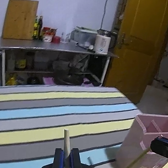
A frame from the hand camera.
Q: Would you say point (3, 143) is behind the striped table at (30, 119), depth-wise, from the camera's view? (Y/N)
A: N
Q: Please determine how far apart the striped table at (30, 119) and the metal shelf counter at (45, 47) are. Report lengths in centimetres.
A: Straight line: 91 cm.
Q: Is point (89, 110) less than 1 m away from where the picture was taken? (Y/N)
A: Y
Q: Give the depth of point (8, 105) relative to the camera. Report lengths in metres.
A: Its depth is about 0.46 m.
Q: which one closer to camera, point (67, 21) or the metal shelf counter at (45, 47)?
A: The metal shelf counter at (45, 47) is the nearer one.
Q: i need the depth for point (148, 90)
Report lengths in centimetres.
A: It's about 307 cm away.
